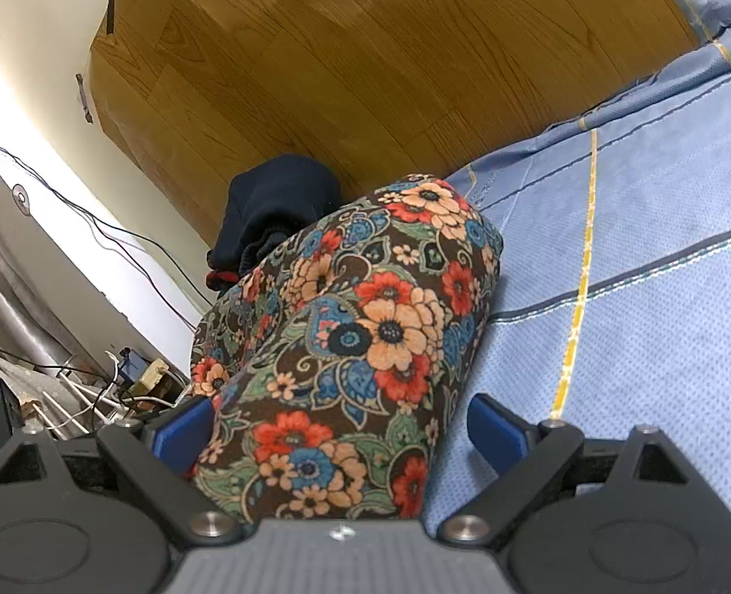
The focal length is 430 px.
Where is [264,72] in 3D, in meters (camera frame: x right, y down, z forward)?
(-0.128, -0.293, 0.496)

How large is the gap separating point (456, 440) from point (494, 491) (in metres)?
0.092

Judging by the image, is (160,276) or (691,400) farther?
(160,276)

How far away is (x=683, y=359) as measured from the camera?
112mm

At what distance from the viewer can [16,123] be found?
2.238 feet

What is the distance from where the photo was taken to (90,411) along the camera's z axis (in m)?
0.731

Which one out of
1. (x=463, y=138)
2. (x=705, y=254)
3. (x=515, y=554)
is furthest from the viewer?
(x=463, y=138)

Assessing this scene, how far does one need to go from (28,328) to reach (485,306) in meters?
1.234

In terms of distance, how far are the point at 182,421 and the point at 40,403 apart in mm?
828

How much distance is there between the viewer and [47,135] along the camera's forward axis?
733 millimetres

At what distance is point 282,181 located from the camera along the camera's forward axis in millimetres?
479

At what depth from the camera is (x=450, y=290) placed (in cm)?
16.5

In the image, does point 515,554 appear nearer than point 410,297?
Yes

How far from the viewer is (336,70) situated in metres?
0.465

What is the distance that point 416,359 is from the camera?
14.1 centimetres

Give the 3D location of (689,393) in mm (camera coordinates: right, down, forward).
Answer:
(99, 29, 101)

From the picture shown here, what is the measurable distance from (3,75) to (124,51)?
515 mm

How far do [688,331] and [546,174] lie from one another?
239 mm

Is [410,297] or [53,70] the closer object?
[410,297]

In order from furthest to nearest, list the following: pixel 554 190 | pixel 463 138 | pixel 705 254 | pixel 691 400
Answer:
1. pixel 463 138
2. pixel 554 190
3. pixel 705 254
4. pixel 691 400

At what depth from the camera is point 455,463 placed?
14.4 centimetres

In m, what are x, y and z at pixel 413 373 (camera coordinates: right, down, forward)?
(0.016, 0.025, 0.138)

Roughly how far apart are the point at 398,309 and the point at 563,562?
0.110m
